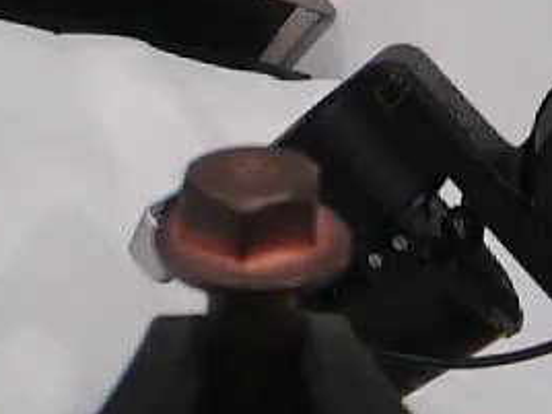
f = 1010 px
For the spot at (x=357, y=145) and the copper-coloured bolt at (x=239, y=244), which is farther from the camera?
The spot at (x=357, y=145).
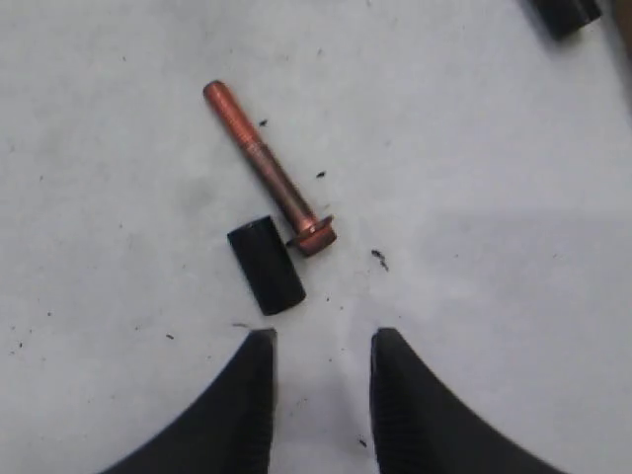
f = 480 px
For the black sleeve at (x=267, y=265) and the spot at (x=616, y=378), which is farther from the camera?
The spot at (x=616, y=378).
